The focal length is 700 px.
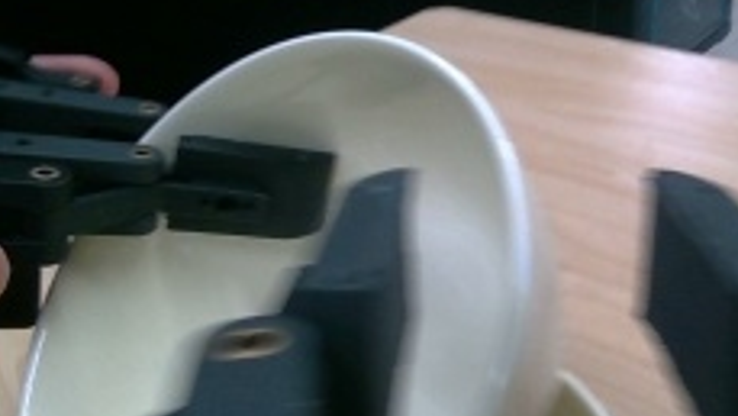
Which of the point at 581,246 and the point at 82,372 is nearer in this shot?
the point at 82,372

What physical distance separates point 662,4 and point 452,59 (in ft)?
4.007

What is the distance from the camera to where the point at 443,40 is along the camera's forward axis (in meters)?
0.616

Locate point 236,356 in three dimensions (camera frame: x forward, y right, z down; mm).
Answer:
(68, -12, 14)

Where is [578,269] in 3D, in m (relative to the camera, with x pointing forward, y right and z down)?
(0.338, 0.104, 0.030)

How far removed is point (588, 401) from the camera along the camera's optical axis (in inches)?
6.45

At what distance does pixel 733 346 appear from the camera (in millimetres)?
68

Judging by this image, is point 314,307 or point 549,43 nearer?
point 314,307

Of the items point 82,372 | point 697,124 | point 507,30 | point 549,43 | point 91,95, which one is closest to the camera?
point 82,372

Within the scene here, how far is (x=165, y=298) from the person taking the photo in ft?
0.616

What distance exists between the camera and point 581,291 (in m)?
0.325

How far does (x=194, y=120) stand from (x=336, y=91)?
0.037 meters

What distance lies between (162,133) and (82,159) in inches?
0.99

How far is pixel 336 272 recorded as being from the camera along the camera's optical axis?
0.250 ft

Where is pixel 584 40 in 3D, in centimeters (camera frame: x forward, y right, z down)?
(57.1, 18.3, -14.2)

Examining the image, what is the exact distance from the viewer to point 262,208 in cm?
18.2

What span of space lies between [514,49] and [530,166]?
0.189m

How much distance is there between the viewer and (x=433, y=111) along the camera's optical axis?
16.7 cm

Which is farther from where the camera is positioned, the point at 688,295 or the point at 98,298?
the point at 98,298

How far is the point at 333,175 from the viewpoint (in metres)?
0.187

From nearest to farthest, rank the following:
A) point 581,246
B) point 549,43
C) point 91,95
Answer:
point 91,95 < point 581,246 < point 549,43

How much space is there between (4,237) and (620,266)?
26.9 cm

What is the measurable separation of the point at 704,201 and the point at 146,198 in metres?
0.128
